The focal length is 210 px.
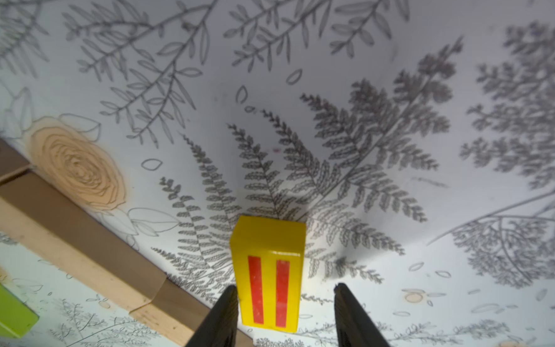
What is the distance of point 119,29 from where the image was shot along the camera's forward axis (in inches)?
2.51

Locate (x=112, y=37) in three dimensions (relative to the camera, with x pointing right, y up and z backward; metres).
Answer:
(-0.049, 0.038, -0.065)

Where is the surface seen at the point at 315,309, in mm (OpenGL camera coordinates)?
(22, -72, -119)

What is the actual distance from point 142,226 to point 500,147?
0.144 meters

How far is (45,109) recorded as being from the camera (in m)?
0.081

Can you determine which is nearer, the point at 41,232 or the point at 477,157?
the point at 477,157

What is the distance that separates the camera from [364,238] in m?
0.088

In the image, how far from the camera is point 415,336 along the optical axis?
0.118 metres

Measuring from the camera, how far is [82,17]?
0.064m

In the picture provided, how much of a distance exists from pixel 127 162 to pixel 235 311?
2.85 inches

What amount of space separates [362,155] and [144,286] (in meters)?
0.121

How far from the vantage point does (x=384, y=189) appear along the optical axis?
76mm

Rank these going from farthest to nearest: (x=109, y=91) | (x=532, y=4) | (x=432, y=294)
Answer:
1. (x=432, y=294)
2. (x=109, y=91)
3. (x=532, y=4)

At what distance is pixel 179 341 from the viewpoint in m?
0.130

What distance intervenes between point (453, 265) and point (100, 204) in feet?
0.531

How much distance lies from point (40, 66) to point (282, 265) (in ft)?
0.343

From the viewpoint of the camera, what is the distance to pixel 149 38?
0.209 feet

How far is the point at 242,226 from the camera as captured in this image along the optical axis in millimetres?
85

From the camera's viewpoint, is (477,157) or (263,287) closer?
(477,157)

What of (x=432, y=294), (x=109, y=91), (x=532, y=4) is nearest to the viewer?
(x=532, y=4)

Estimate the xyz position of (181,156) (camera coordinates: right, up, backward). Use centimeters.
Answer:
(-3.7, 0.6, -8.2)

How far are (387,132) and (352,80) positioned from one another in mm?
19

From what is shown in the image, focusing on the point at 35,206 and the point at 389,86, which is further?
the point at 35,206
